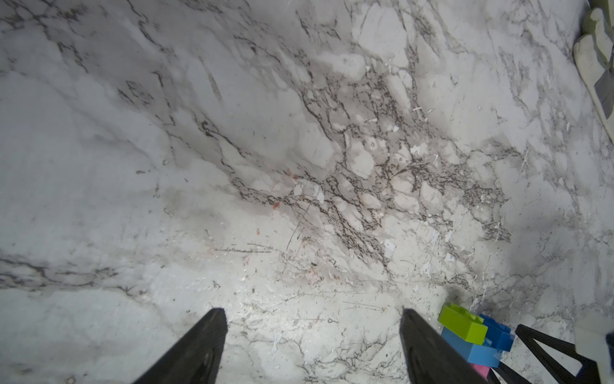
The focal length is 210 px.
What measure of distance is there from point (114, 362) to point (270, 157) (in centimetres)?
15.2

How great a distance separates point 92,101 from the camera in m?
0.113

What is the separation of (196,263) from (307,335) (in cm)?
10.8

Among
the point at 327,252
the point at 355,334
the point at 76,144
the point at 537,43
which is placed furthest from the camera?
the point at 537,43

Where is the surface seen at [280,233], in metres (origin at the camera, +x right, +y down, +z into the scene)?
(-0.022, 0.027, 0.162)

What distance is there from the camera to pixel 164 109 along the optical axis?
126 mm

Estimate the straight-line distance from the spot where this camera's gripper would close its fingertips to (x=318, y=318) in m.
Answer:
0.100

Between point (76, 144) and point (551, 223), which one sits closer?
point (76, 144)

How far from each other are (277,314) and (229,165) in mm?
112

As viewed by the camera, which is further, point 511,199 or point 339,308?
point 511,199

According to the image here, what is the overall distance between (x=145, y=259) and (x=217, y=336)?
0.077 m

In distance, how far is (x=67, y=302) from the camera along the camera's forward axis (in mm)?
119

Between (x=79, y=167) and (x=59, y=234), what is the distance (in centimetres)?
3.5

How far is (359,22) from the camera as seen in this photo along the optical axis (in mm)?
167

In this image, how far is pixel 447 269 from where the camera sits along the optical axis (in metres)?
0.242

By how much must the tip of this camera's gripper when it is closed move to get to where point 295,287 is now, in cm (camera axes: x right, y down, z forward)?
(-1.1, 1.8, 7.7)

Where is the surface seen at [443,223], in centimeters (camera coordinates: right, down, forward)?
(14.3, 2.7, 23.1)

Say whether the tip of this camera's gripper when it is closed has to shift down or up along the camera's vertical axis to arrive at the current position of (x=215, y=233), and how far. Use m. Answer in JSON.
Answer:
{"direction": "up", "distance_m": 0.027}

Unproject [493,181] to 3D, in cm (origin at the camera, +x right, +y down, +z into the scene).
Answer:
(22.0, -1.6, 25.7)

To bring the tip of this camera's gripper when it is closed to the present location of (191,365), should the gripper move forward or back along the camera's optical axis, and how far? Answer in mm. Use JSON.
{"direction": "back", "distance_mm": 25}

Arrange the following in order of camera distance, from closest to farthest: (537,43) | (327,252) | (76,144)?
(76,144), (327,252), (537,43)

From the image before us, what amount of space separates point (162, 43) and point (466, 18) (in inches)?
10.45

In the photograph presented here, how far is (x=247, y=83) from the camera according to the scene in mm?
141

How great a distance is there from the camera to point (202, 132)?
13.5 centimetres

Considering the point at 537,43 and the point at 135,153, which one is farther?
the point at 537,43

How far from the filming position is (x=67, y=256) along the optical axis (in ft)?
0.382

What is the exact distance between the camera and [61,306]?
118mm
